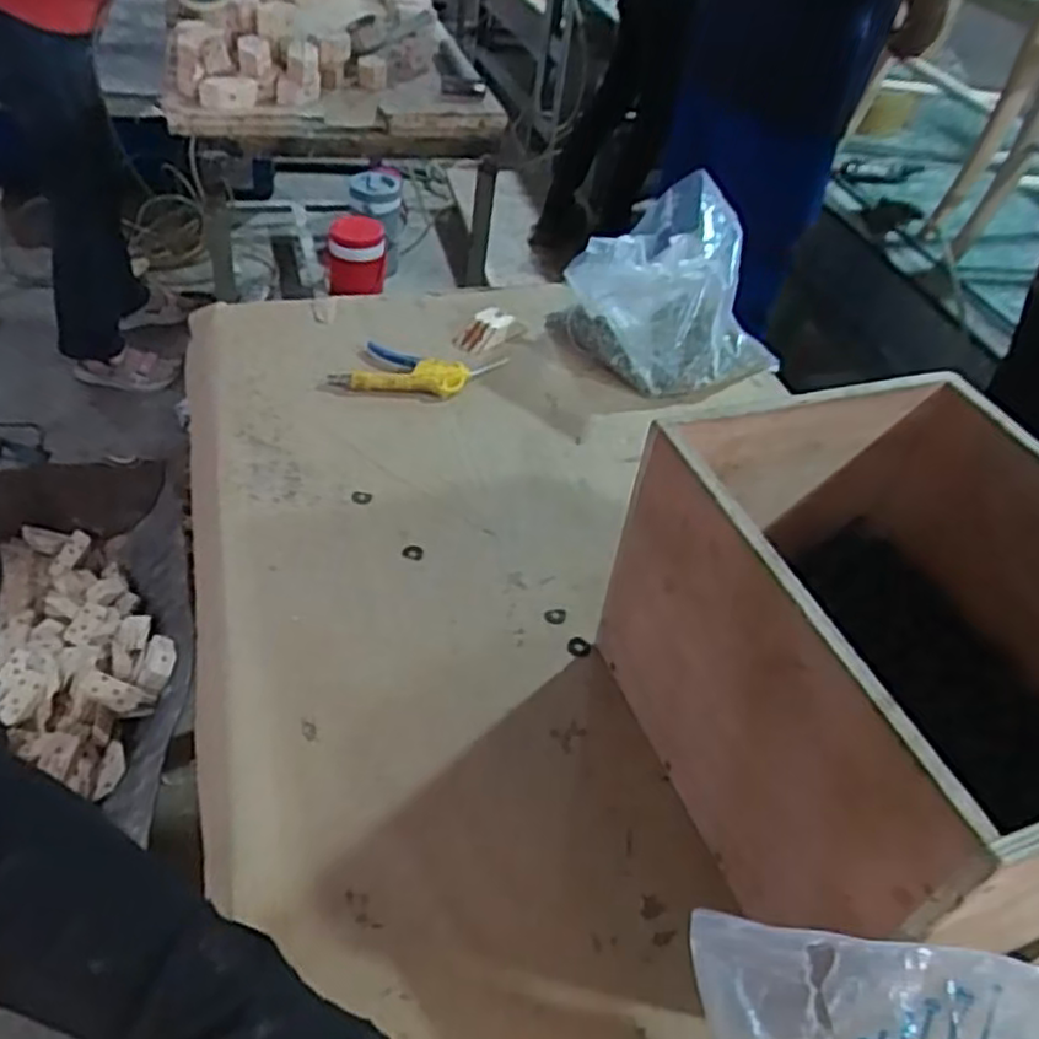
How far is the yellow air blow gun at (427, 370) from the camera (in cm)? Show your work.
Endpoints: (327, 383), (505, 359)
Actual size ≈ 20.0 cm
Apparent size = sqrt((505 - 327)^2 + (383 - 359)^2) = 180 px
Focal length ≈ 870 px
Distance = focal length * actual size / apparent size = 870 * 20.0 / 180 = 96.7 cm
